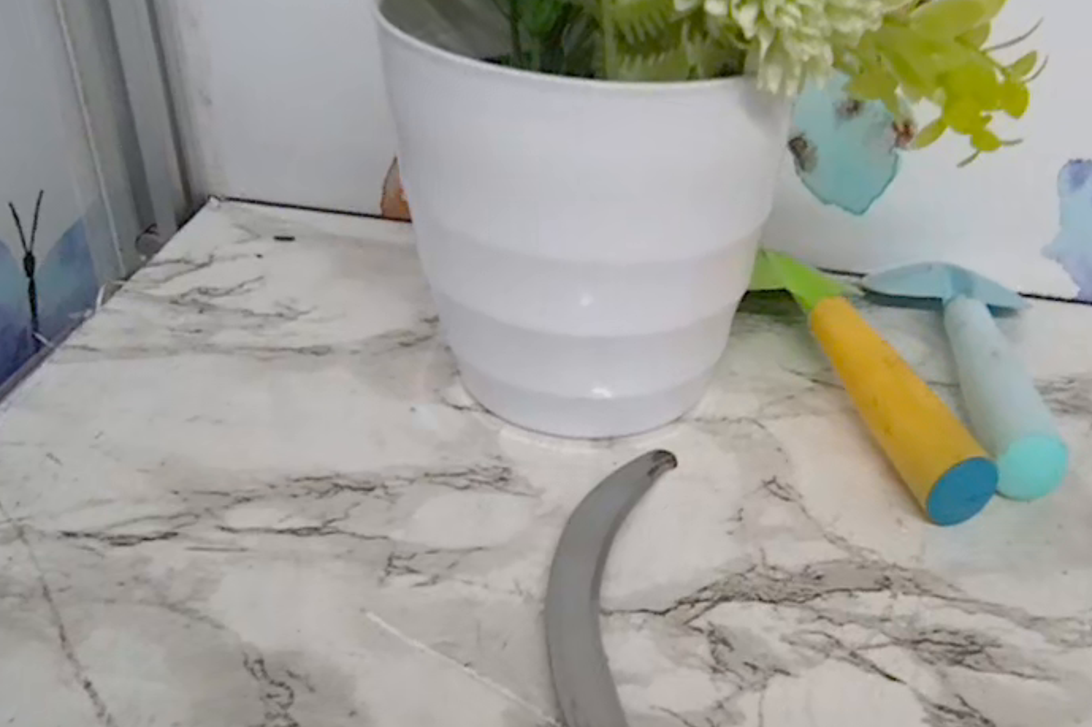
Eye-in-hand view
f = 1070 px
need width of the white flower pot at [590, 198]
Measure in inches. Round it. 4 in
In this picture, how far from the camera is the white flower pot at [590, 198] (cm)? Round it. 29 cm
